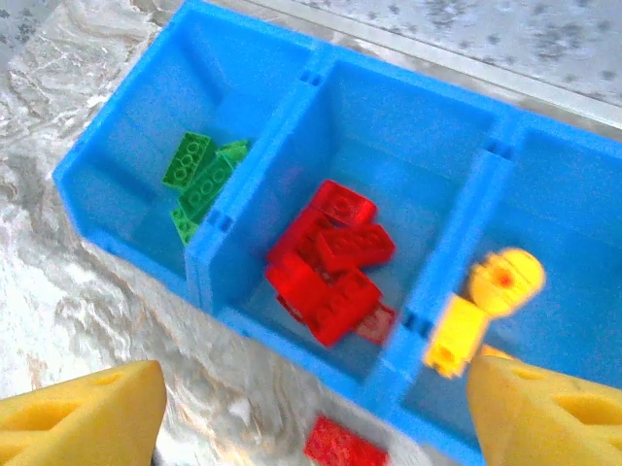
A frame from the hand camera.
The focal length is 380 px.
The along-axis distance from the fingertips to the blue bin seen at 469,175 works out to 182 millimeters.
Between the green lego seen at 195,154 and the red cube lego seen at 351,300, the closer to the fingers is the red cube lego.
The lateral move that lines the hand up with the blue bin seen at 469,175 is 108 millimeters right.
